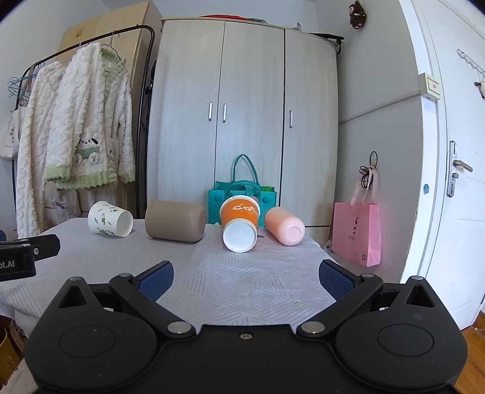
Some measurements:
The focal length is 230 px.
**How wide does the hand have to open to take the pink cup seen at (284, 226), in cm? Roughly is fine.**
6 centimetres

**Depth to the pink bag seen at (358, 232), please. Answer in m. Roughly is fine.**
0.89 metres

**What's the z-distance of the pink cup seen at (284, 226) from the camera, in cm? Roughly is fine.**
43 centimetres

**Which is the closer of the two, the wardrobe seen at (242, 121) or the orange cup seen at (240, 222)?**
the orange cup

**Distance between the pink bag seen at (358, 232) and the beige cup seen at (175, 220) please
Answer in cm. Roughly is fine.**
80 centimetres

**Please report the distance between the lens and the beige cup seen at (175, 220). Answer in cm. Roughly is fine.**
39 centimetres

